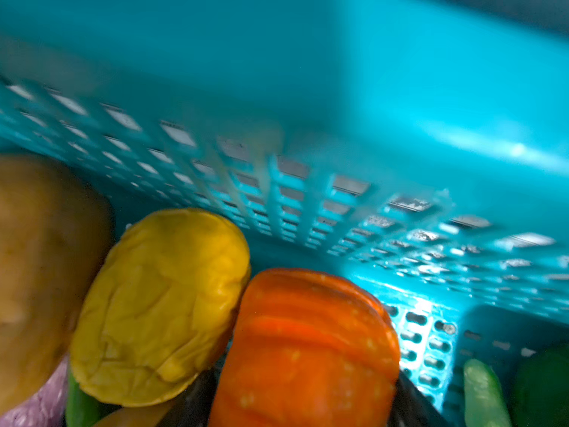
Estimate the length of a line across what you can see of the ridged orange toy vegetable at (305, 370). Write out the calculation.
Physical size: about 5.3 cm
Edges: (229, 353), (394, 391)
Apparent size = sqrt((394 - 229)^2 + (391 - 353)^2) = 169 px
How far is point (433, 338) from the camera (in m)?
0.130
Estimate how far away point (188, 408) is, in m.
0.074
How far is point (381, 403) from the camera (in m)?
0.077
